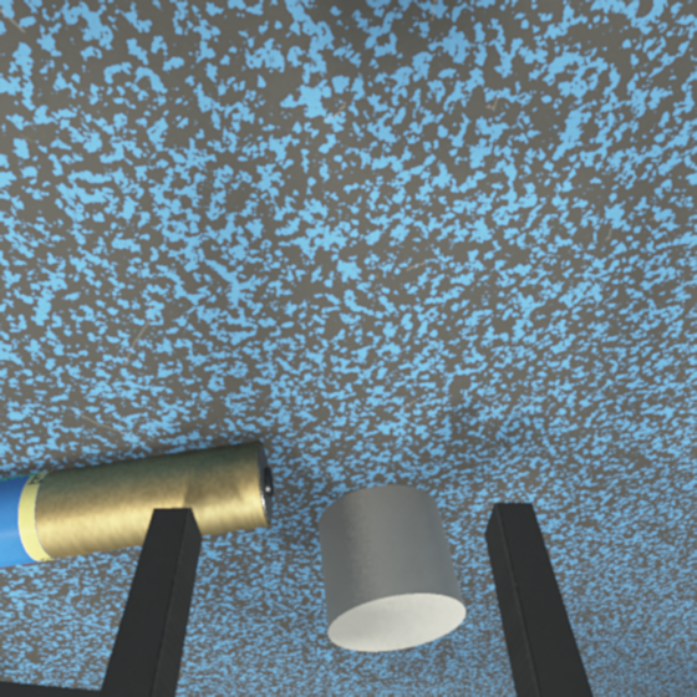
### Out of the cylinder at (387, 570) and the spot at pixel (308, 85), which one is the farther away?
The cylinder at (387, 570) is further away.

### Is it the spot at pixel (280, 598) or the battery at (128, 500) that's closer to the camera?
I'd say the battery at (128, 500).

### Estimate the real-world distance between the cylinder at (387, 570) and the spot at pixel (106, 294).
~98 mm

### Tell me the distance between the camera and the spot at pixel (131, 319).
119 mm, roughly.

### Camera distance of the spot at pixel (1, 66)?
Depth: 84 mm.

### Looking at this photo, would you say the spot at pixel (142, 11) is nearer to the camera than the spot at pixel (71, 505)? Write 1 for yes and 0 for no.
1

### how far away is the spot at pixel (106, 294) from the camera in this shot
Roughly 114 mm from the viewpoint.

